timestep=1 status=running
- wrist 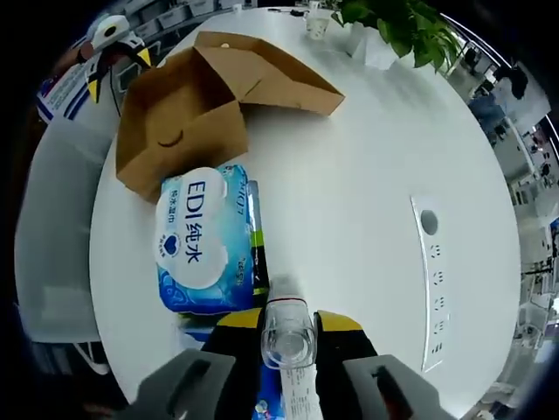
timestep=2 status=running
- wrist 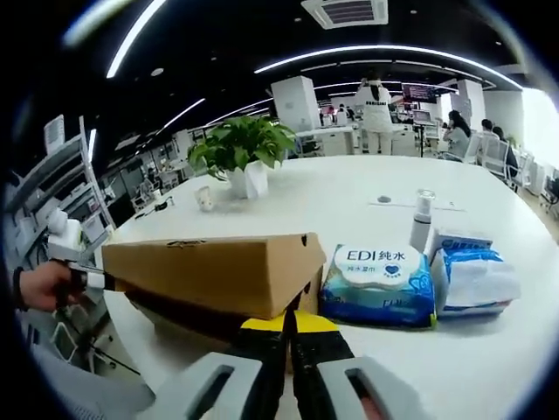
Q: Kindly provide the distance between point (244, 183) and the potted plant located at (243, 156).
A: ~14.3cm
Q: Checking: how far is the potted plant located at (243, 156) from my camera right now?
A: ~49.8cm
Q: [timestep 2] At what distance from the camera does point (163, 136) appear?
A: ~456.7cm
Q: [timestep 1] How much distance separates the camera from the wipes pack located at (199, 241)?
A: ~13.7cm
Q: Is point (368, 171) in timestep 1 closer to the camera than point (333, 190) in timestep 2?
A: Yep
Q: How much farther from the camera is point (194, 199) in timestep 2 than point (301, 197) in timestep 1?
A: 65.9cm
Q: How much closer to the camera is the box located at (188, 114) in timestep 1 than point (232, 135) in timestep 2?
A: 28.1cm
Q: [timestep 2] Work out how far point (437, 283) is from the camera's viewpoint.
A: ~18.4cm
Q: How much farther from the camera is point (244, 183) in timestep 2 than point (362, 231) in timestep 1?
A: 41.3cm
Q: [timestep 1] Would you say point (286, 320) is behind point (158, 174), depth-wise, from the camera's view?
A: Nope
